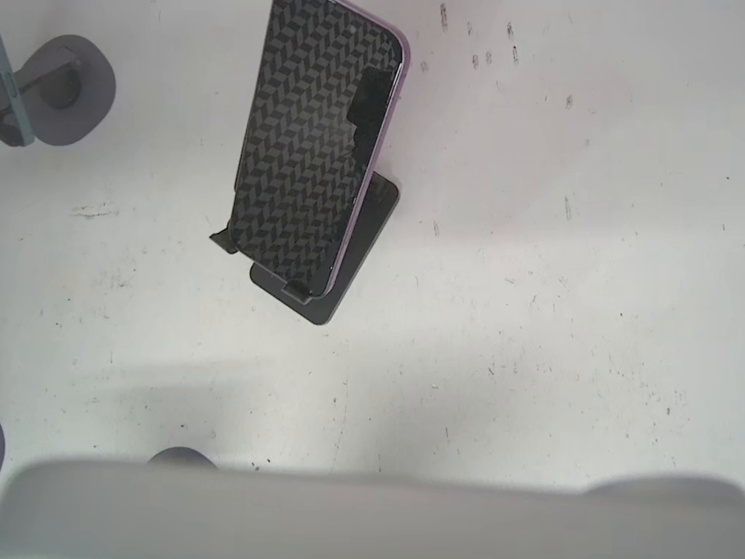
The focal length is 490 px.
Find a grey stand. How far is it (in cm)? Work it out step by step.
Pixel: (63, 79)
Edges: (40, 47), (91, 130)
Size in pixels = √((91 - 40)² + (130 - 47)²) = 97 px
True size ≈ 8.0 cm
Depth = focal length × true size / size in pixels = 490 × 8.0 / 97 = 40.4 cm
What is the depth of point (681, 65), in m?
0.383
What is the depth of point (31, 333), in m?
0.395
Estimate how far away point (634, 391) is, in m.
0.358
